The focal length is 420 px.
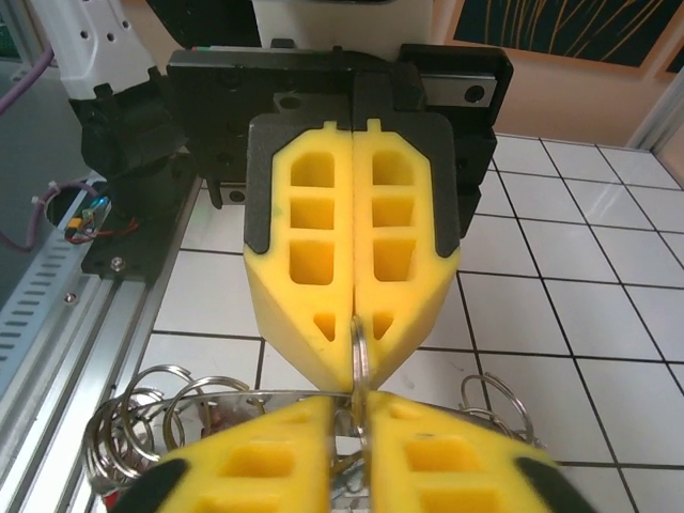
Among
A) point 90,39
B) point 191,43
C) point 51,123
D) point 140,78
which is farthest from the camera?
point 51,123

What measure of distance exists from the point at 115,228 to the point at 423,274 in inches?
16.35

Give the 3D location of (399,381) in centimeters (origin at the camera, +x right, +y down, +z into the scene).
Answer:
(5.0, 10.5, 37.0)

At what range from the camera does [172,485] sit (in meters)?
0.06

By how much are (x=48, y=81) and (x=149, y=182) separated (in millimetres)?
373

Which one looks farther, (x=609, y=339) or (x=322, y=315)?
(x=609, y=339)

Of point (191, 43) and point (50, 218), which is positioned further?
point (50, 218)

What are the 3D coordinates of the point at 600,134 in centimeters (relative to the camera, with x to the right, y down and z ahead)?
(46.1, -22.6, 74.6)

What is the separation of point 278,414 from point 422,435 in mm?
27

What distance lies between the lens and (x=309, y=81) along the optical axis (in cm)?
11.9

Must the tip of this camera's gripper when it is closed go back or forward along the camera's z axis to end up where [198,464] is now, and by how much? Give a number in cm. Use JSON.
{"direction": "back", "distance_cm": 3.0}

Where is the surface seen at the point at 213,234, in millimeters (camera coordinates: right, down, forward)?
(-139, -29, 457)

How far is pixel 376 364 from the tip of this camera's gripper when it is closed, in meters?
0.01

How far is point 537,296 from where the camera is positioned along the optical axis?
0.46m

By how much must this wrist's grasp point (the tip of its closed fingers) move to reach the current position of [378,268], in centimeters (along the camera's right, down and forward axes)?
(0.7, -3.2, 1.0)

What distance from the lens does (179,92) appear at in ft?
0.40

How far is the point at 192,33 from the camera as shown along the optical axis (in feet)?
0.68

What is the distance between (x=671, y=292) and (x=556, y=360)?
0.676ft

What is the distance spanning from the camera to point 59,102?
1.918 ft

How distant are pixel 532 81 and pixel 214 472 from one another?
0.77 metres

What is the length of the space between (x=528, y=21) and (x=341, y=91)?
643 millimetres

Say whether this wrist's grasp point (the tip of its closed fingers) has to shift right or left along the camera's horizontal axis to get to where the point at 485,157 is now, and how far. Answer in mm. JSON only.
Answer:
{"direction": "right", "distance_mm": 47}

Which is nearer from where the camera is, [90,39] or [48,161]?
[90,39]

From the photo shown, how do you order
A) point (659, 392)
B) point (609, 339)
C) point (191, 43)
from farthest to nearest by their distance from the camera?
point (609, 339)
point (659, 392)
point (191, 43)

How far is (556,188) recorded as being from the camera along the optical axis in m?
0.60

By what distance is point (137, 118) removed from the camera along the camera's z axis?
1.158 feet

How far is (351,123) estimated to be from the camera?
110 millimetres
